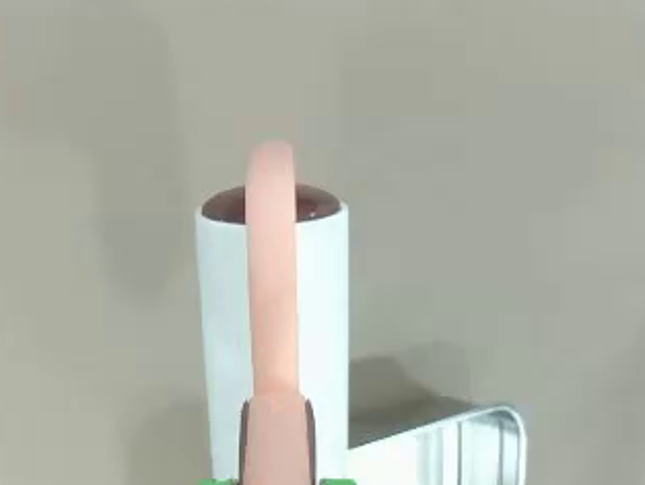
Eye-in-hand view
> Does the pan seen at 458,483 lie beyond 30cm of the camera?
yes
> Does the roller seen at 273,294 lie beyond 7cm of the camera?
yes
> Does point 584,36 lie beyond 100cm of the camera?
no
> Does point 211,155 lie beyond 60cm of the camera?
no
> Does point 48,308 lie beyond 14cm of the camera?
yes
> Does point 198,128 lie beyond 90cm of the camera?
no
